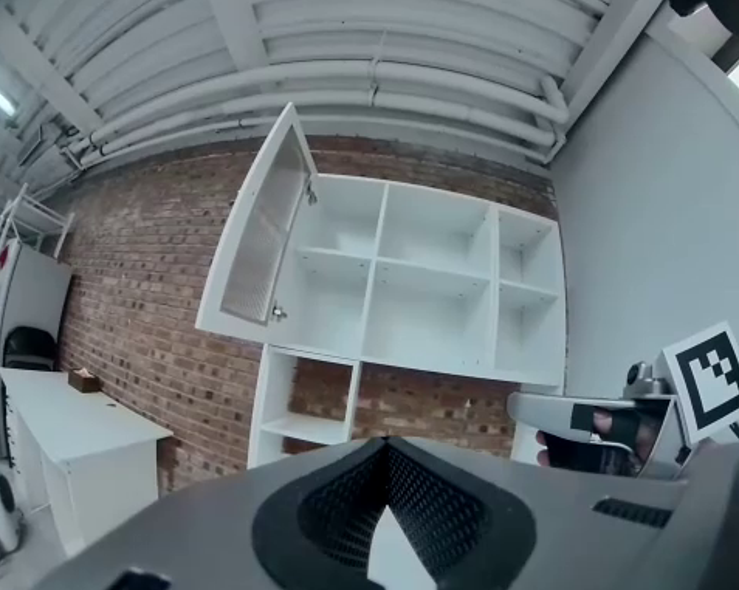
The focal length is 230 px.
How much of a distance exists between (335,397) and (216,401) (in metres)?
0.573

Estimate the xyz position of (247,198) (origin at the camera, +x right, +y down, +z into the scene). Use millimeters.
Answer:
(-278, -225, 494)

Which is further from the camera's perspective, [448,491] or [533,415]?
[533,415]

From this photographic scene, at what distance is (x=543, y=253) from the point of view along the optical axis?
2.793 feet

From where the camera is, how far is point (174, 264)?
3.636 feet

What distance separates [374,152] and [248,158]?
0.776m

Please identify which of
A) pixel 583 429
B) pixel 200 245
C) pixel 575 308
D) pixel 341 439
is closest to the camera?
pixel 583 429

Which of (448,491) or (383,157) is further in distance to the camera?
(383,157)

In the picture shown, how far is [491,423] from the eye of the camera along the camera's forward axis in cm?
84.7

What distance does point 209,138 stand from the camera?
1398 mm

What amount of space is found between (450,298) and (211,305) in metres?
0.829

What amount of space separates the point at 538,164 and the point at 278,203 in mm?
1691

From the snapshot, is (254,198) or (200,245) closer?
(254,198)

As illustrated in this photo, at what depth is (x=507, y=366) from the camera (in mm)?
854

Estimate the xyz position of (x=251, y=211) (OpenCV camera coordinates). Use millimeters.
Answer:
(-276, -202, 517)

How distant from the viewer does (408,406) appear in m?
0.881

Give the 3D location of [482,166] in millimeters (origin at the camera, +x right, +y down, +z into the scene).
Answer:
(673, -801, 1274)

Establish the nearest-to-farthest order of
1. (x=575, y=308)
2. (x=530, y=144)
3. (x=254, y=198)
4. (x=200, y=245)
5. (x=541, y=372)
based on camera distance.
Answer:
1. (x=254, y=198)
2. (x=541, y=372)
3. (x=575, y=308)
4. (x=200, y=245)
5. (x=530, y=144)

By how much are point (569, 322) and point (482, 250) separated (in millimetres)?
686

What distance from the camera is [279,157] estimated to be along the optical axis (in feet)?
1.924

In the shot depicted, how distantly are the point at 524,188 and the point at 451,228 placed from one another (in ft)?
2.409

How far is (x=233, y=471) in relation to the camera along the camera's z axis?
80.2 cm

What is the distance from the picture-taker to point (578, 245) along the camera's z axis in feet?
3.278
